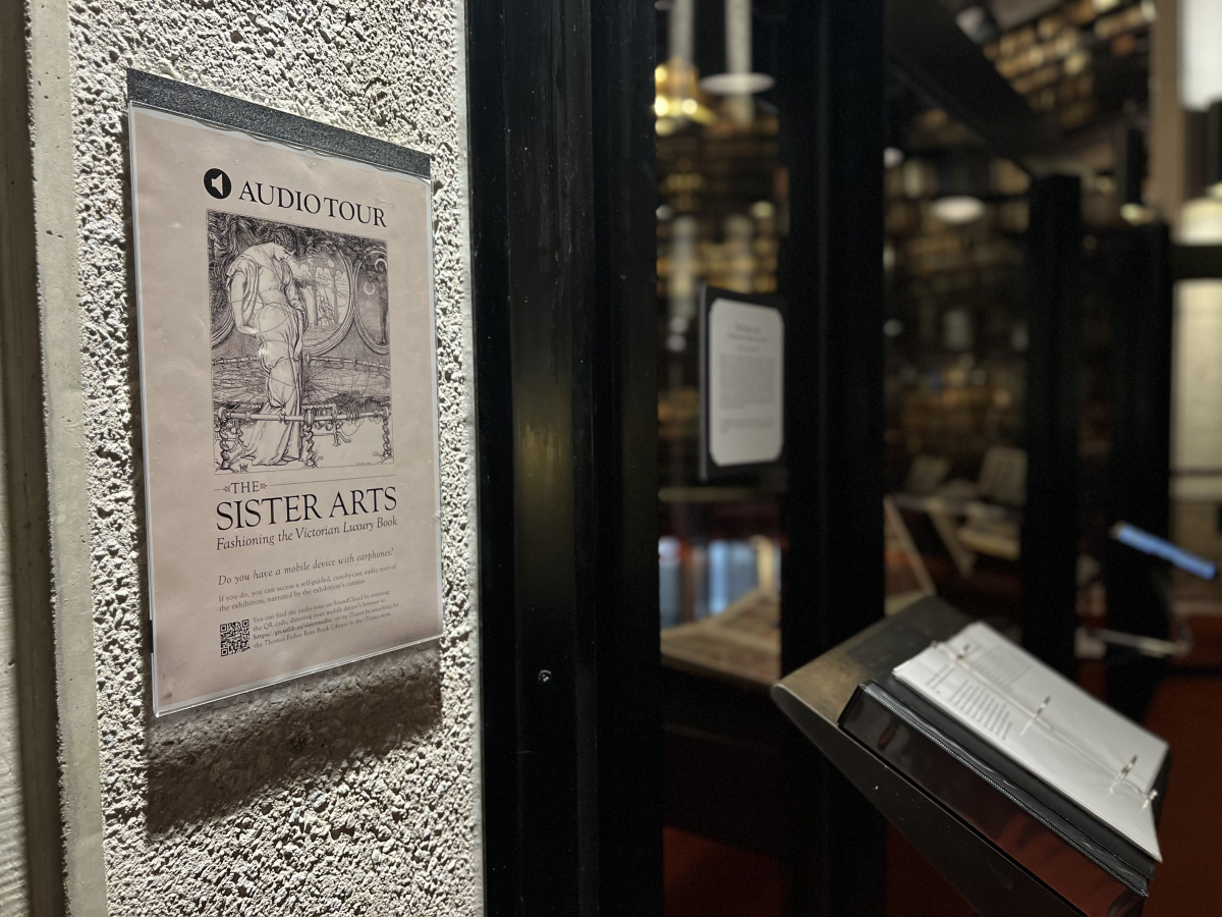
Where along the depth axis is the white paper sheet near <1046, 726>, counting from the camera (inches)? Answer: The depth is 32.4 in.
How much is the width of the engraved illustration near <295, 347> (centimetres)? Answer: Close to 12.6 cm.
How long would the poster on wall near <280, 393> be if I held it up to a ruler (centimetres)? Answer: Maybe 28.3 cm.
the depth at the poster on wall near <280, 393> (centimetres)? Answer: Somewhere near 54.7 cm.
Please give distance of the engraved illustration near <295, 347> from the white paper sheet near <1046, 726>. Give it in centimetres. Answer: About 61.6 cm.
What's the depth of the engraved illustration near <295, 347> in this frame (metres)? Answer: Roughly 0.554 m.
